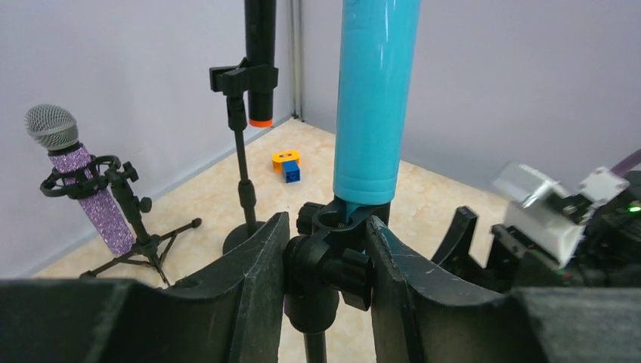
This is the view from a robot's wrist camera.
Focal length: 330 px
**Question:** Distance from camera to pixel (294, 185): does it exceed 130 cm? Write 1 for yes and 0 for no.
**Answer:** 0

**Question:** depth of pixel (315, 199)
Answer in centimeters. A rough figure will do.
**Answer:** I'd estimate 68 cm.

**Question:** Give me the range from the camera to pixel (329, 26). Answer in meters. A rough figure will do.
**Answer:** 0.80 m, roughly.

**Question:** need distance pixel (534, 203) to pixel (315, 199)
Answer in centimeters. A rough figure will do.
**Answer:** Estimated: 48 cm.

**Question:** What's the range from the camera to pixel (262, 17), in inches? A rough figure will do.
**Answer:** 14 in or so.

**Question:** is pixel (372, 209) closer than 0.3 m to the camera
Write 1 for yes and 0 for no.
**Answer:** 1

